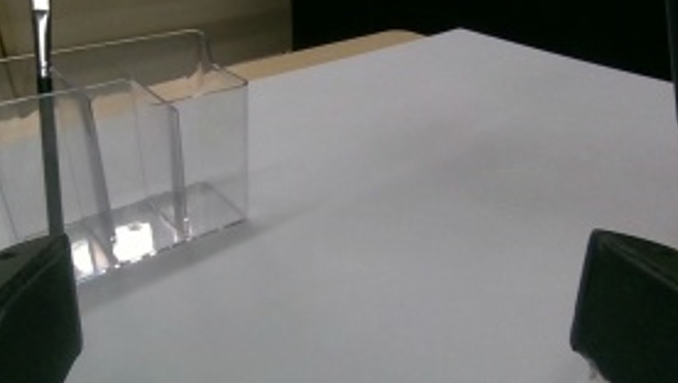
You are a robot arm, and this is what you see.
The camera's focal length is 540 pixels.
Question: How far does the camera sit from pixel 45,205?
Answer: ~0.229 metres

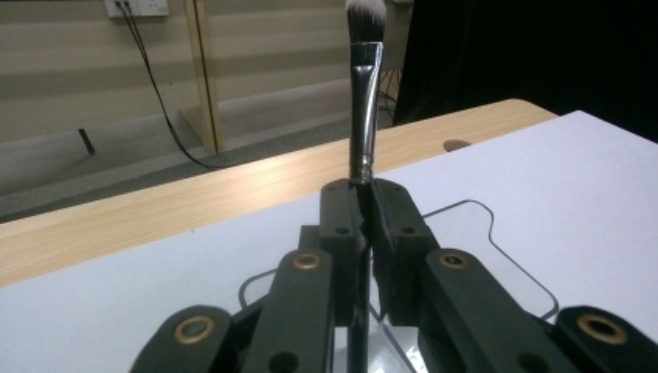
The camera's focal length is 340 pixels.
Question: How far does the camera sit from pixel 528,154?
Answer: ~0.418 metres

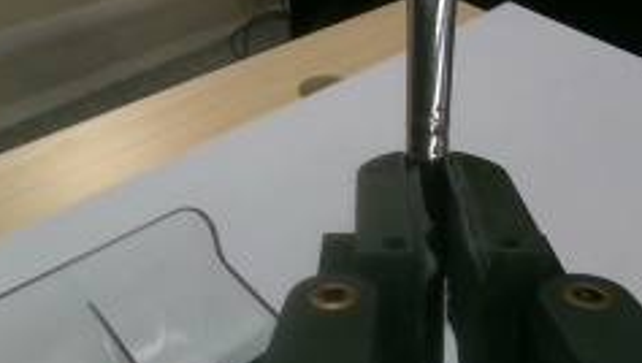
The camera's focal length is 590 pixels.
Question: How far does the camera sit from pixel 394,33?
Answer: ~0.584 metres

